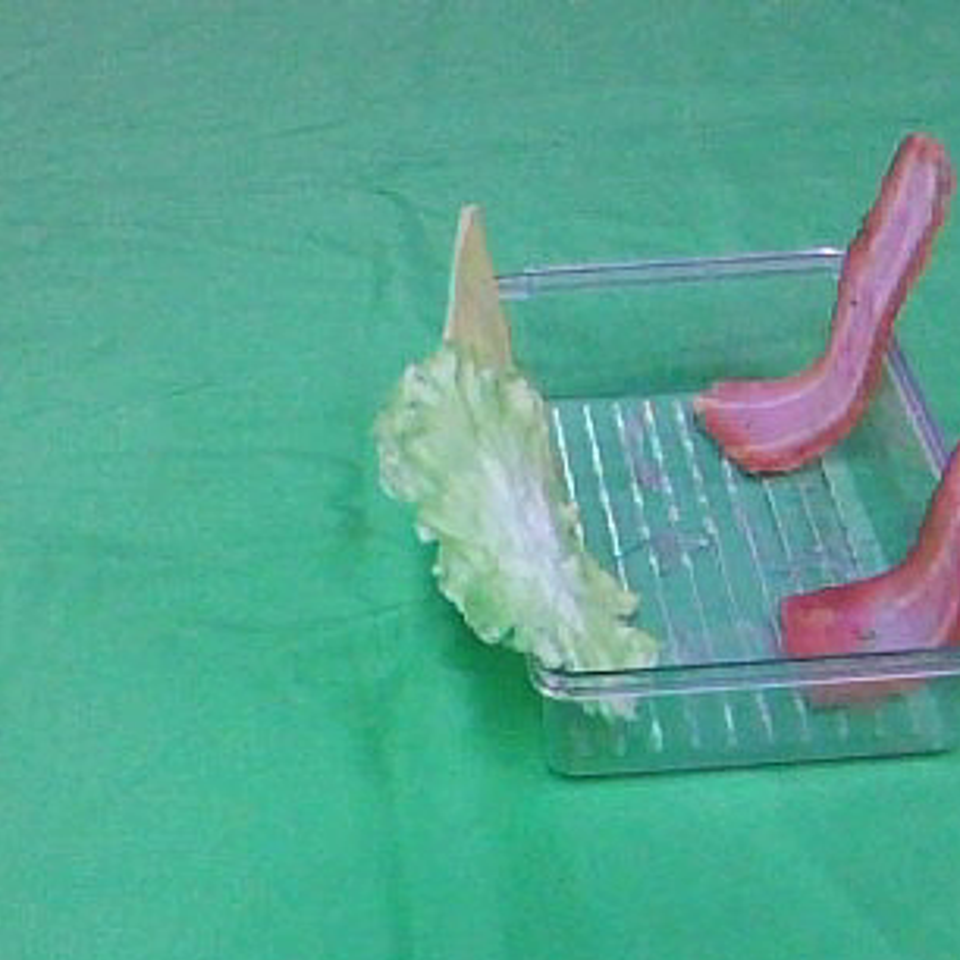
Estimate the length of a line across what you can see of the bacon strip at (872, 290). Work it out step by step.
Real size ≈ 10.7 cm
Edge pixels: (738, 459), (949, 194)
Apparent size = √((949 - 738)² + (459 - 194)²) = 339 px
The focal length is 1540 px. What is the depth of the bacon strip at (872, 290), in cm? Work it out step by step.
Depth = focal length × real size / apparent size = 1540 × 10.7 / 339 = 48.6 cm
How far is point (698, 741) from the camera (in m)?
0.45
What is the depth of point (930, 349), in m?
0.58
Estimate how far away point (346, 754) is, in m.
0.46
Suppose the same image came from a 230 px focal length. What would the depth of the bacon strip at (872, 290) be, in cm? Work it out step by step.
Depth = focal length × real size / apparent size = 230 × 10.7 / 339 = 7.3 cm
